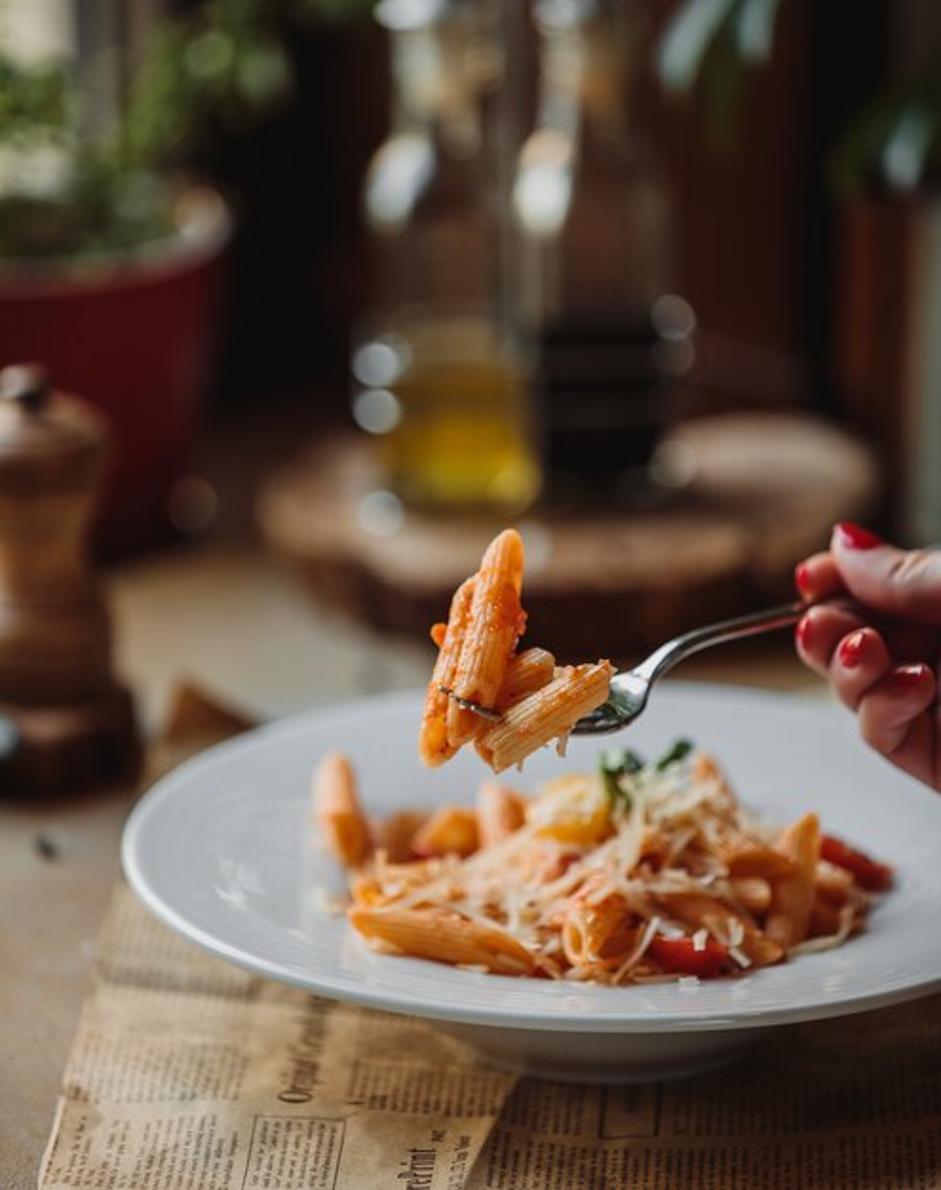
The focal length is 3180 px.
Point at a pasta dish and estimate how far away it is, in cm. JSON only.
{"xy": [599, 873], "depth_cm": 95.2}
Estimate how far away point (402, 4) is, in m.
1.375
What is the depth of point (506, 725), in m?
0.901
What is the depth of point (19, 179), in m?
1.498
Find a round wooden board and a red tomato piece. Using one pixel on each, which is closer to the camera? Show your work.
Round wooden board: pixel (584, 550), depth: about 139.1 cm
Red tomato piece: pixel (856, 863), depth: about 98.7 cm
Depths: 98.7 < 139.1
Closer: red tomato piece
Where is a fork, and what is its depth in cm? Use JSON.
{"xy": [658, 664], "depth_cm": 96.0}
